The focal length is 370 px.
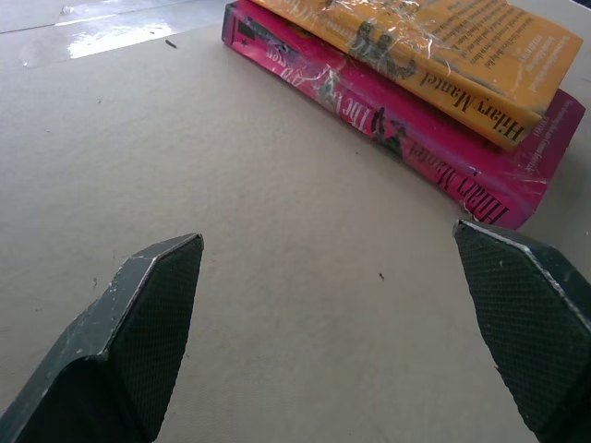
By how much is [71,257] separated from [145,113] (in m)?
0.088

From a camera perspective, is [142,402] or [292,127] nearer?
[142,402]

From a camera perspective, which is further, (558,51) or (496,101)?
(558,51)

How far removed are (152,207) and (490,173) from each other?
0.514ft

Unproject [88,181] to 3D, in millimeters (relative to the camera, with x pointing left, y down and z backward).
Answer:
(88, -18, -154)

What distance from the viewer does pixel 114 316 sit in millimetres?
62

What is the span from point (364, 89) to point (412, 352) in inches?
5.37

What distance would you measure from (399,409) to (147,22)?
27.0 centimetres

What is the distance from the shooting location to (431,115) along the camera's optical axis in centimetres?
19.3

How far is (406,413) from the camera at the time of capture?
12.1 centimetres

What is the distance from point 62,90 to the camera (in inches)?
7.28

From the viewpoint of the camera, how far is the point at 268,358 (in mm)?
124

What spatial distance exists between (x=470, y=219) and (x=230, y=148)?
0.128m

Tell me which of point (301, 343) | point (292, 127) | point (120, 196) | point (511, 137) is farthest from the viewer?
point (292, 127)

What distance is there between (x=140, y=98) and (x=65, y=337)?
0.164 metres

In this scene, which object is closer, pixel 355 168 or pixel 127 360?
pixel 127 360

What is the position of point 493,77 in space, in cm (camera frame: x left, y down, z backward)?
(-10.0, -7.4, -18.2)

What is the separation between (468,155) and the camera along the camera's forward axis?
0.590 feet

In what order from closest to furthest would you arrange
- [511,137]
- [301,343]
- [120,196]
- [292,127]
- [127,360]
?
1. [127,360]
2. [301,343]
3. [120,196]
4. [511,137]
5. [292,127]

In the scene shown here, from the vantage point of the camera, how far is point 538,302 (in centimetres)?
6.7

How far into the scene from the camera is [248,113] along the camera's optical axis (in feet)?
0.667

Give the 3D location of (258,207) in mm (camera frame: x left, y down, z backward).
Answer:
(17, -7, -163)

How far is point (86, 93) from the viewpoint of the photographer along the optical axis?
18.7 cm
